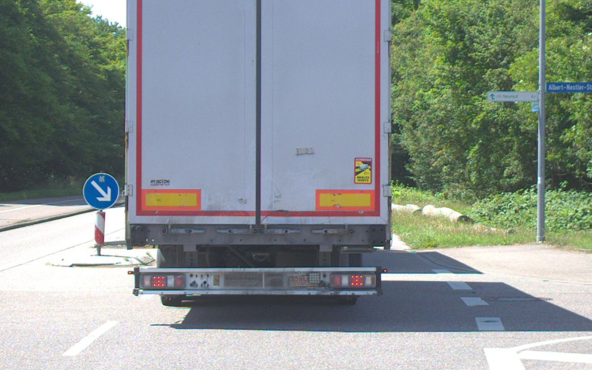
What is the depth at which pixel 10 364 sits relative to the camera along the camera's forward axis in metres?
12.0

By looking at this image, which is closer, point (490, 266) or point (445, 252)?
point (490, 266)

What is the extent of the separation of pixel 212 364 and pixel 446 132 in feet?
168

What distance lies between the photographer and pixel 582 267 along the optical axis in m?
24.1

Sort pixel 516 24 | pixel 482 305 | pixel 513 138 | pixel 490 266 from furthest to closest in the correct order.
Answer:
1. pixel 513 138
2. pixel 516 24
3. pixel 490 266
4. pixel 482 305

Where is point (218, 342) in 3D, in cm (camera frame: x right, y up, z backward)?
(-69, -140, -1372)

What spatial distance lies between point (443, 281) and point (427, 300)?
3533 millimetres

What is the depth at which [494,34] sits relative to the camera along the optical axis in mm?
53160

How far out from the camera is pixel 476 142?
6252 cm

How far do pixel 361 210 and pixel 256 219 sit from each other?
977 mm

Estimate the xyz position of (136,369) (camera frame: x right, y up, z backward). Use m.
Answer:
(-1.22, -1.40, -11.67)

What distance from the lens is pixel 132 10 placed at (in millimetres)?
14102

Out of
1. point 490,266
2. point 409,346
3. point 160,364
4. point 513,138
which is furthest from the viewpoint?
point 513,138

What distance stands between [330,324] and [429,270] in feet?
30.7

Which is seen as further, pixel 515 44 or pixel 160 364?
pixel 515 44

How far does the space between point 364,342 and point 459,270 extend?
1065 centimetres

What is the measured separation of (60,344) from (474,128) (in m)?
49.1

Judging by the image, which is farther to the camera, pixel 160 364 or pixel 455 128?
pixel 455 128

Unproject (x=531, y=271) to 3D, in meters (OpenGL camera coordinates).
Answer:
(3.62, -1.32, -23.62)

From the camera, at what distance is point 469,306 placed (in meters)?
17.6

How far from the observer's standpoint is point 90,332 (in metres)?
14.4

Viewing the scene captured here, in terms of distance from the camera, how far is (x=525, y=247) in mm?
29811

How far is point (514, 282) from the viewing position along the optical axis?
21.8 metres
